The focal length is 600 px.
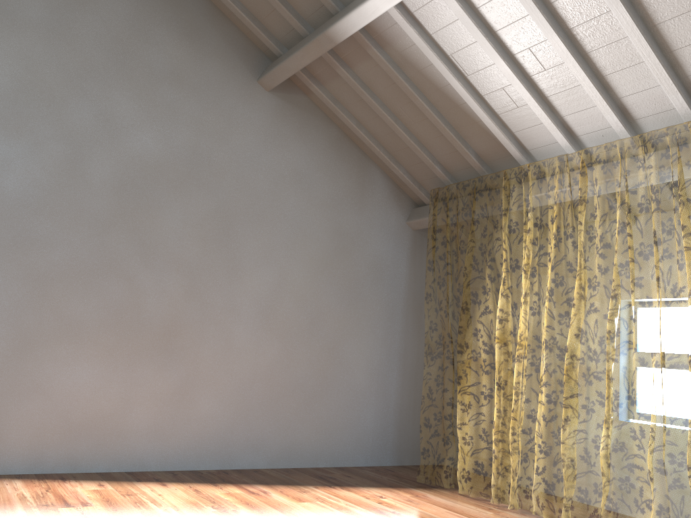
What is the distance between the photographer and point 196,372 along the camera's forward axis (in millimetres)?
4667

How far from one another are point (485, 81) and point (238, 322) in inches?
106

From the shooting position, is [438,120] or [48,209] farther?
[438,120]

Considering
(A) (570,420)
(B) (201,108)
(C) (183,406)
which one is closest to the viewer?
(C) (183,406)

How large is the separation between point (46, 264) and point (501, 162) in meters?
3.58

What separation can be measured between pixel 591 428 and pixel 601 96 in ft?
32.5

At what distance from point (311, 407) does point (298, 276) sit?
1.15 meters

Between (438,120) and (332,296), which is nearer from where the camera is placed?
(438,120)

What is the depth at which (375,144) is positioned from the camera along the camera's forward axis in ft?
18.2

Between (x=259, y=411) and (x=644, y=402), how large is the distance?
924 centimetres

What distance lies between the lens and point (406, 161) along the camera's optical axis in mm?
5624

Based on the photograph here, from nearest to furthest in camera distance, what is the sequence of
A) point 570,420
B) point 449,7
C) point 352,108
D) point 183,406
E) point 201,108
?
point 449,7 → point 183,406 → point 201,108 → point 352,108 → point 570,420

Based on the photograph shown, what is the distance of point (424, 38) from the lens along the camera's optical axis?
423 centimetres

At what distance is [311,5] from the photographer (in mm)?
4534

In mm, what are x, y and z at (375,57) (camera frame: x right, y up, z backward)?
(230, 1540, -4574)

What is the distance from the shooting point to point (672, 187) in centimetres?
1130

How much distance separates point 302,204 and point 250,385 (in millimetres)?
1643

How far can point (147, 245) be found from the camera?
4.54m

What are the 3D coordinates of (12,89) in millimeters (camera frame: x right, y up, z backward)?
(-2284, 1164, -4105)

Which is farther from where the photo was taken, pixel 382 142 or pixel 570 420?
pixel 570 420

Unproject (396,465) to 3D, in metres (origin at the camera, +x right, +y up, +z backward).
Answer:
(0.49, -1.97, -5.70)

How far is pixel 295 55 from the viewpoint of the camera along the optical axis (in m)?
4.68

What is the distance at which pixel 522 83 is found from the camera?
4135mm
